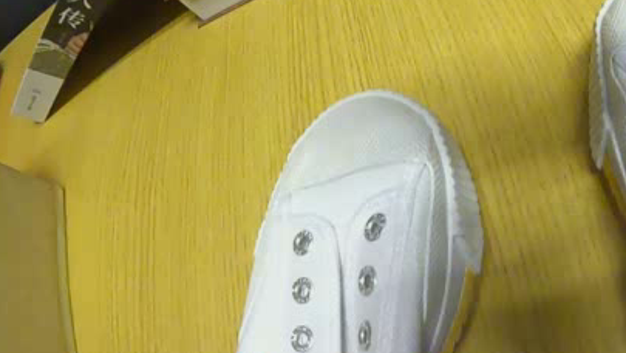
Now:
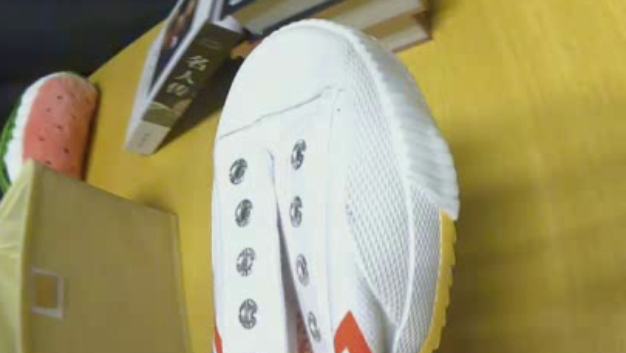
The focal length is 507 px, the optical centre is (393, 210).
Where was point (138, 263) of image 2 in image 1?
[4, 244]
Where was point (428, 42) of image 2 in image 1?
out of view
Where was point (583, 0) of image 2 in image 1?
out of view
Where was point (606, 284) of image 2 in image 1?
out of view
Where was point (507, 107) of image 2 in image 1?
out of view
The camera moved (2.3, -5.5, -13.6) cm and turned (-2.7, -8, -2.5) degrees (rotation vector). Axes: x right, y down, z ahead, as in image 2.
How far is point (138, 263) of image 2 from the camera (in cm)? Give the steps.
In image 1: (4, 244)
Lens distortion: too large to triangulate
Depth: about 42.7 cm
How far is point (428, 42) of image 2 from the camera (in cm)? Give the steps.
In image 1: out of view, so can't triangulate
Depth: about 42.0 cm
